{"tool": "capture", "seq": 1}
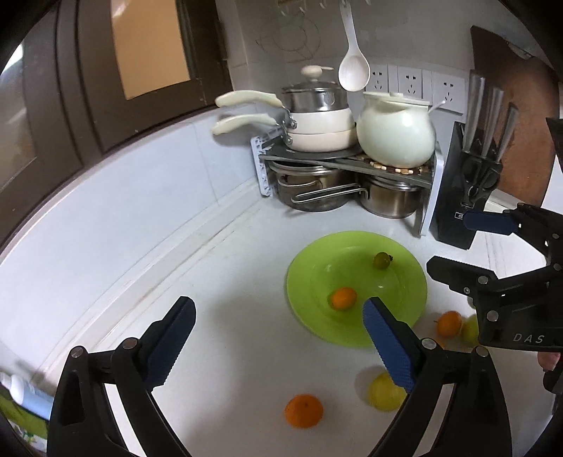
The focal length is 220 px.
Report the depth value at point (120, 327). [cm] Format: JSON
{"answer_cm": 30.5}
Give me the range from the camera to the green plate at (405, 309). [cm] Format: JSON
{"answer_cm": 26.0}
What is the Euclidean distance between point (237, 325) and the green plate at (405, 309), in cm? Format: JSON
{"answer_cm": 24.7}
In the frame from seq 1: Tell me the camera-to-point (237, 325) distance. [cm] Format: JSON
{"answer_cm": 30.2}
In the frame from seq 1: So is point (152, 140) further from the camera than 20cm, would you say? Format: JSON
{"answer": true}
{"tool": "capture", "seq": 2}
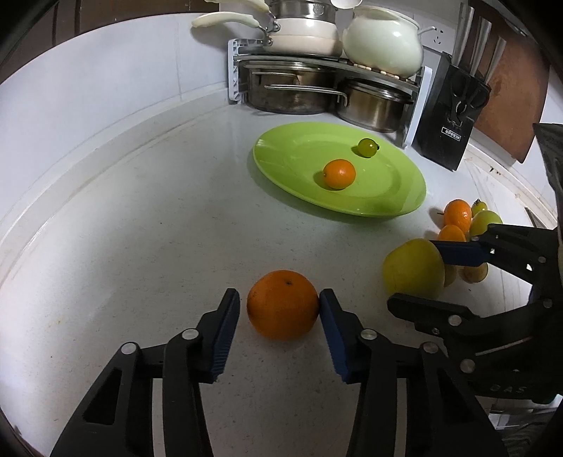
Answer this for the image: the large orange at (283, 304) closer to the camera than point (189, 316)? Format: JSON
{"answer": true}
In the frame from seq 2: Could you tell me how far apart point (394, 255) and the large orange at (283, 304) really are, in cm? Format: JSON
{"answer_cm": 8.3}
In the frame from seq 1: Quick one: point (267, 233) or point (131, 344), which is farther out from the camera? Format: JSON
{"answer": "point (267, 233)"}
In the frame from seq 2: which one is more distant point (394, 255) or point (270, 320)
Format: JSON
{"answer": "point (394, 255)"}
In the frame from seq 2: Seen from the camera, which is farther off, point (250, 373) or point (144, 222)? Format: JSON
{"answer": "point (144, 222)"}
